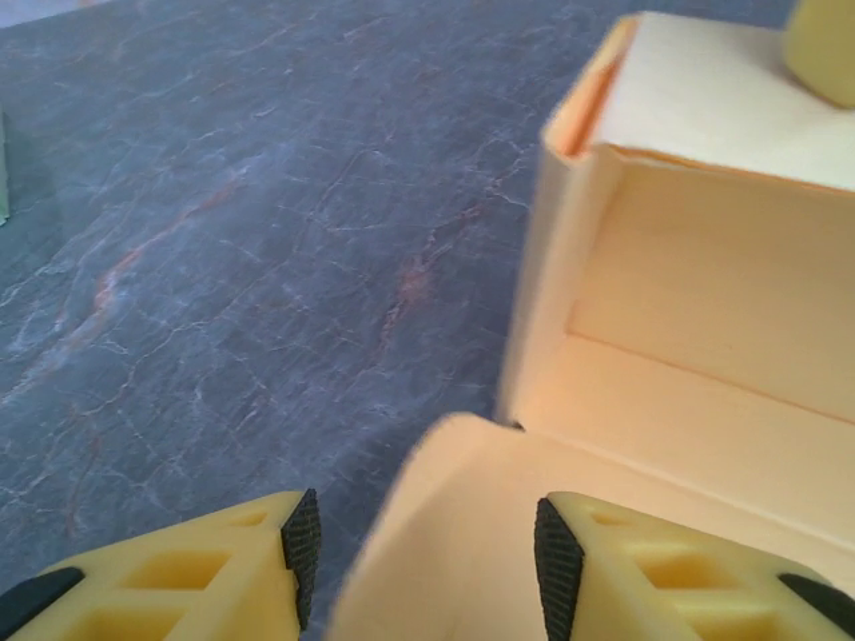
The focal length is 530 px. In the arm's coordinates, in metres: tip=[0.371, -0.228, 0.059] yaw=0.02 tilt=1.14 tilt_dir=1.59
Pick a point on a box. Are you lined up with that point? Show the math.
Box: pixel (677, 377)
Going straight down, the gripper lands at: (428, 580)
Offset right in the picture ≈ 0.075 m
Offset up in the picture ≈ 0.055 m
Picture right, in the arm's axes = (cos(yaw), sin(yaw)) = (cos(0.02), sin(0.02)) = (1.000, 0.020)
Picture up, in the arm's axes = (-sin(yaw), cos(yaw)) = (-0.020, 1.000)
Move = offset right × picture right + offset up × picture up = 0.075 × (1.000, 0.020) + 0.055 × (-0.020, 1.000) = (0.074, 0.057) m
New position = tip + move = (0.371, -0.228) + (0.074, 0.057) = (0.445, -0.171) m
Distance to move = √(0.074² + 0.057²) = 0.093 m
Lined up (within 0.02 m)? 0.093 ≥ 0.02, so no
